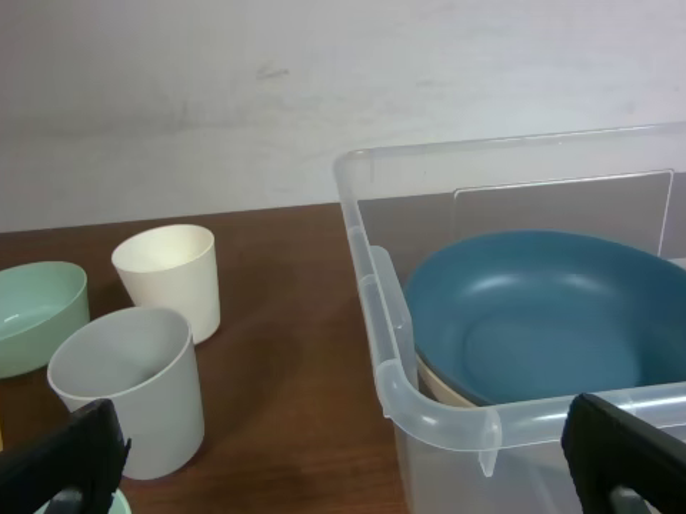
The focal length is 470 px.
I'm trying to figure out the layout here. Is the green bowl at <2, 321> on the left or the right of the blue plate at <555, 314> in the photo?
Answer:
left
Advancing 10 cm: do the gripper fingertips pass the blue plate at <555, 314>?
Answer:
no
